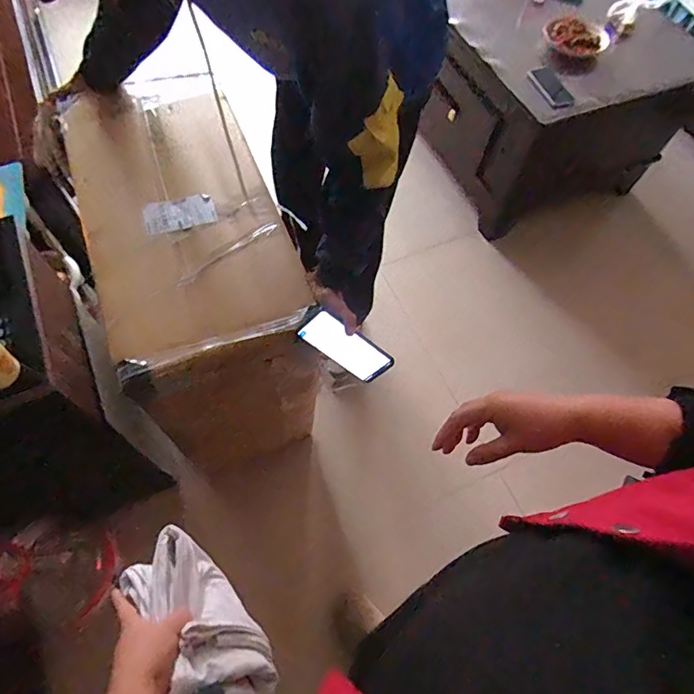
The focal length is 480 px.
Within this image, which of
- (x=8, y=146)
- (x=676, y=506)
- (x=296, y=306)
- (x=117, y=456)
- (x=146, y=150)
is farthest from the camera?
(x=8, y=146)

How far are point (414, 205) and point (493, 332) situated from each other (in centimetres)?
68.5

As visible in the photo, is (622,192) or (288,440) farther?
(622,192)

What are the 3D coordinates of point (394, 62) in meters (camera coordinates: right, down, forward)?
(0.081, -0.491, 0.823)

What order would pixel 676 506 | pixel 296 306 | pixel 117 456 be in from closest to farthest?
1. pixel 676 506
2. pixel 296 306
3. pixel 117 456

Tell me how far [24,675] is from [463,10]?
2267mm

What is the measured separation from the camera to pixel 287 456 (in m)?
1.414

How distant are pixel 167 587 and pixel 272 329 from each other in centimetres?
40.7

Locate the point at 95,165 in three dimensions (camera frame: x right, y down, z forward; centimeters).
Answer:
(-47.6, -34.3, 89.9)

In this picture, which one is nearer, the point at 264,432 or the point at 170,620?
the point at 170,620

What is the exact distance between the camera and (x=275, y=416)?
4.540 ft

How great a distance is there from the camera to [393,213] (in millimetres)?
2236

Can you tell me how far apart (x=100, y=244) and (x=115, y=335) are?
16.6 centimetres

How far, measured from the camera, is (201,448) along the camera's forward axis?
1316mm

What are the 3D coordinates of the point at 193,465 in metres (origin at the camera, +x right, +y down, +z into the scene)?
(-0.423, 0.325, 1.307)

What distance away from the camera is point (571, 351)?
1.895 metres

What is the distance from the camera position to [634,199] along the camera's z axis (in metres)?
1.985

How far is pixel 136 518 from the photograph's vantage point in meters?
1.122

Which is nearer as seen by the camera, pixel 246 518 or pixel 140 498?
pixel 140 498

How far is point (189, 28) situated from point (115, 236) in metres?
0.499

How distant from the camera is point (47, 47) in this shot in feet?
5.775

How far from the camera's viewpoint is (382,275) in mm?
1606

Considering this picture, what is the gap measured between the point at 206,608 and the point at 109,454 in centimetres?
69.5
